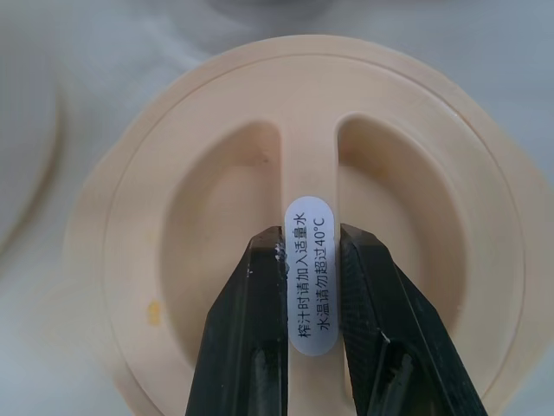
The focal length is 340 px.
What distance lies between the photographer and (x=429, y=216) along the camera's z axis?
0.353 feet

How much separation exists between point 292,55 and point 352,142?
0.114ft

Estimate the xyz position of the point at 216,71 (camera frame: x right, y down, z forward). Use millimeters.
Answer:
(-19, -45, 111)

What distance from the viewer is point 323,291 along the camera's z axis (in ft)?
0.286

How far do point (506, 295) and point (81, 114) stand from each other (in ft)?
0.528

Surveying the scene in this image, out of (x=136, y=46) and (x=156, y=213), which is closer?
(x=156, y=213)

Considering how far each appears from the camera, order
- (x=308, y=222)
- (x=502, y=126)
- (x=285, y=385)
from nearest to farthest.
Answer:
1. (x=285, y=385)
2. (x=308, y=222)
3. (x=502, y=126)

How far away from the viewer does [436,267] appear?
0.105 meters

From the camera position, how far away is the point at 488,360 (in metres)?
0.092

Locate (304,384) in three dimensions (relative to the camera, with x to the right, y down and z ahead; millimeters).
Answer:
(8, 45, 85)

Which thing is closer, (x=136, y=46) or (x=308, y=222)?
(x=308, y=222)

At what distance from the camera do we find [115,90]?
0.135m

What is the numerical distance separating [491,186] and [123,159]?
11.4 centimetres

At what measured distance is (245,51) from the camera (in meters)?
0.112

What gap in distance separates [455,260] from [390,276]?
0.040m

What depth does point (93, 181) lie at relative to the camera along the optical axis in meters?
0.105

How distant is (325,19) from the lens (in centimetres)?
13.3

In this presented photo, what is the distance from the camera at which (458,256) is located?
3.94 inches

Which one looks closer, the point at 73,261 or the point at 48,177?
the point at 73,261

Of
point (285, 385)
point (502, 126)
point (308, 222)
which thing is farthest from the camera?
point (502, 126)

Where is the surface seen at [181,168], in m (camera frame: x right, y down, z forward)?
(-0.029, -0.012, 0.105)

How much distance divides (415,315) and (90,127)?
0.131 m

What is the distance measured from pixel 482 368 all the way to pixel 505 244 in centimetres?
3.6
